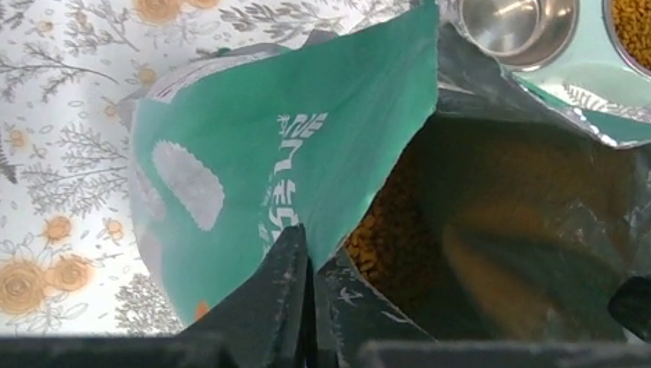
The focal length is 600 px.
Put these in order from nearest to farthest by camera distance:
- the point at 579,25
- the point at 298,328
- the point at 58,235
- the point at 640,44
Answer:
1. the point at 298,328
2. the point at 58,235
3. the point at 579,25
4. the point at 640,44

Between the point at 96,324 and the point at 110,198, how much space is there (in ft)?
0.345

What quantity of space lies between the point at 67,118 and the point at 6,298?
0.508 ft

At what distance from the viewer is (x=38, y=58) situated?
0.490m

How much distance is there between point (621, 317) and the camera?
0.564ft

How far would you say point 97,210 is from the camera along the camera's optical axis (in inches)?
19.62

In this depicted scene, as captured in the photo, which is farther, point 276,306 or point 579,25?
point 579,25

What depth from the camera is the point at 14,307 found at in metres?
0.485

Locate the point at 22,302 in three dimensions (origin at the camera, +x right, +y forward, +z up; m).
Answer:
(-0.248, 0.486, -0.097)

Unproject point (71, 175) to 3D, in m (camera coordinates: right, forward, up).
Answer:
(-0.212, 0.494, 0.008)

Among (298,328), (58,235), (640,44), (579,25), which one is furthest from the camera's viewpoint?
(640,44)

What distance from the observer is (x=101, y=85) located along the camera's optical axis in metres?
0.500

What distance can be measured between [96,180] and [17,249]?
8.4 centimetres

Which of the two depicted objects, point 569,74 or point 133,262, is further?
point 569,74

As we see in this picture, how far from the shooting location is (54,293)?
49.1 centimetres

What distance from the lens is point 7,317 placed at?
0.484m

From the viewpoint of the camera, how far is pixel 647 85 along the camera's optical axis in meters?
0.550

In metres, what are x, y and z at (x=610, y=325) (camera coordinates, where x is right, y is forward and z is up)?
(0.084, 0.178, -0.042)

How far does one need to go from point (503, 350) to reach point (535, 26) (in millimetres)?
571

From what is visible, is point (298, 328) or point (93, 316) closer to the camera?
point (298, 328)

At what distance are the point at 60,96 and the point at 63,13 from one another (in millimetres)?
71

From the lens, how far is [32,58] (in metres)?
0.489

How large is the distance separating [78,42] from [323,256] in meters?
0.451
